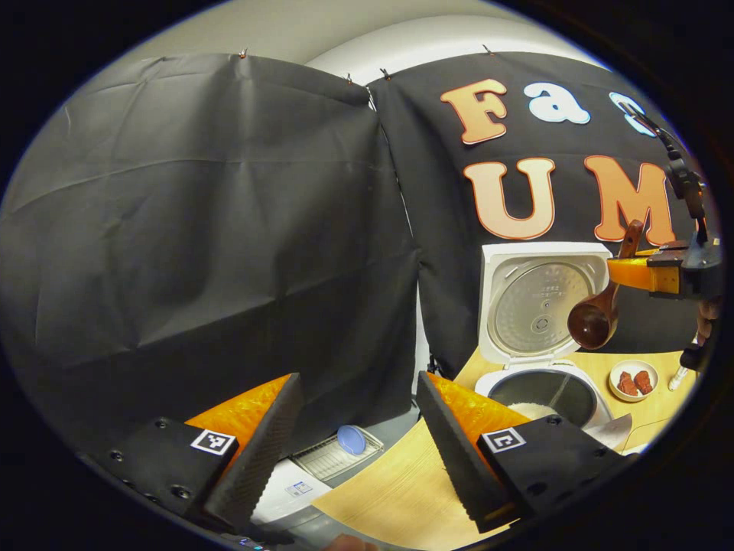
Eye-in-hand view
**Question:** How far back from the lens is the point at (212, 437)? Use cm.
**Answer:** about 5.7 cm

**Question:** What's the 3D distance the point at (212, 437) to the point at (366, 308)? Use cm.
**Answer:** about 80.5 cm

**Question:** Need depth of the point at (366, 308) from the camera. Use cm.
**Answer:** about 85.7 cm

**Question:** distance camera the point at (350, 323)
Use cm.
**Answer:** about 79.5 cm

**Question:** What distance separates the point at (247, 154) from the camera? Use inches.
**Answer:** about 18.5 in

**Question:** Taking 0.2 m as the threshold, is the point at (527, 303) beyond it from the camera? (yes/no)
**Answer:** yes

